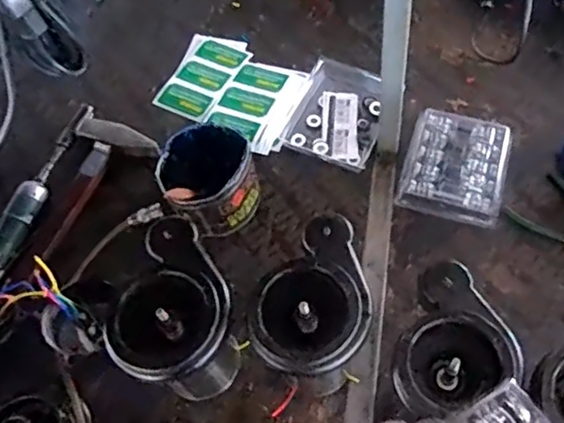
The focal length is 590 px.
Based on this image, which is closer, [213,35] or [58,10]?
[58,10]

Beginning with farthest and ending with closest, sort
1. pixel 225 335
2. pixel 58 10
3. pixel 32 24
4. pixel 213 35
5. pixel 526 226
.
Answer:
pixel 213 35
pixel 526 226
pixel 225 335
pixel 58 10
pixel 32 24

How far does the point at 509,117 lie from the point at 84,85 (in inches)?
28.18

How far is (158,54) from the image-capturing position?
105.7 cm

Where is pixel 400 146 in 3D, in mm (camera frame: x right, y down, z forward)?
(182, -100, 891)

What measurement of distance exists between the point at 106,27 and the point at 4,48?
617mm

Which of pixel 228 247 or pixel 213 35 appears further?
pixel 213 35

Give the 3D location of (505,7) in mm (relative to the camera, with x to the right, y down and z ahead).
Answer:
(379, -346, 966)

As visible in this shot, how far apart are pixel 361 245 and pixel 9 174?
0.634m

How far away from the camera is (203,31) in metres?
1.069

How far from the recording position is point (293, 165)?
0.894 meters

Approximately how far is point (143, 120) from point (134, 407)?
0.471 meters

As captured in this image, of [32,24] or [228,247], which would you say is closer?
[32,24]

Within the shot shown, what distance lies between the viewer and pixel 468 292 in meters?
0.592

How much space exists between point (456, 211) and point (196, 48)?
523 millimetres

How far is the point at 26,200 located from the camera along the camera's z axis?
86.0 cm

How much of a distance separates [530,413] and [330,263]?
0.259m

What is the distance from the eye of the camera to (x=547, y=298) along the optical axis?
2.501 ft

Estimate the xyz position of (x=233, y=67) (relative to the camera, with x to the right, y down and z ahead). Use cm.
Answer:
(-7.9, -24.0, 99.8)

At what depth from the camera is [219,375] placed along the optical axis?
0.732m

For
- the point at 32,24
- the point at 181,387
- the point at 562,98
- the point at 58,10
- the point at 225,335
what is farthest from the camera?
the point at 562,98

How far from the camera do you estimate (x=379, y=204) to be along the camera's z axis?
845 mm

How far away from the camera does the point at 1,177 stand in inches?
41.85
